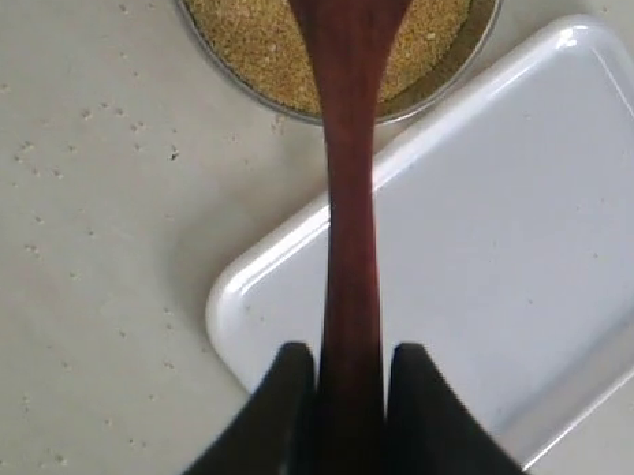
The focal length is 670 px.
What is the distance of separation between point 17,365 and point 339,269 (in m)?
0.253

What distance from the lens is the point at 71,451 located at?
32.6 cm

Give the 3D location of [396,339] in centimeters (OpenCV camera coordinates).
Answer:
(4.2, 5.4, 35.6)

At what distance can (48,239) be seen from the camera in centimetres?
30.8

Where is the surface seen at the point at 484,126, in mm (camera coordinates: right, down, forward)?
(88, -58, 347)

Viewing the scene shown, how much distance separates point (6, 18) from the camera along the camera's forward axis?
0.290 m

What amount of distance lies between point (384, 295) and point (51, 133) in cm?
17.6

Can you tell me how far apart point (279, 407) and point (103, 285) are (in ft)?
0.794

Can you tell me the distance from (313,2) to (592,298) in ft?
1.036

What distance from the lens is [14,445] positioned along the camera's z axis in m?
0.319

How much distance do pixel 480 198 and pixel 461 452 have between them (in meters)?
0.283

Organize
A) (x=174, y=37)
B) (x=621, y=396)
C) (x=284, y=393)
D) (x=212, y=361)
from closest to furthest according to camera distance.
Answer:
1. (x=284, y=393)
2. (x=174, y=37)
3. (x=212, y=361)
4. (x=621, y=396)

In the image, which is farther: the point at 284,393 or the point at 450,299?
the point at 450,299

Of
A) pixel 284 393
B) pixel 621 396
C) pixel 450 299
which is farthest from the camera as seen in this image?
pixel 621 396

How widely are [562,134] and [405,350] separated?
28.3 cm

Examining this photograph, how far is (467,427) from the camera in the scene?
88mm

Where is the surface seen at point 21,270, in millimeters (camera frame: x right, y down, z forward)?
(-130, 14, 308)

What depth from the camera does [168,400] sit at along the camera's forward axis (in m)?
0.333

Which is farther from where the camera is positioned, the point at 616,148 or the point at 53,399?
the point at 616,148

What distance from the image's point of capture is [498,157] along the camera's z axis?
0.352 m

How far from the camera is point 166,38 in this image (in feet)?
1.004

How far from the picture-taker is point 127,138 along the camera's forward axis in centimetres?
30.9

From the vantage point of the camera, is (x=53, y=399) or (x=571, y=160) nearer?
(x=53, y=399)
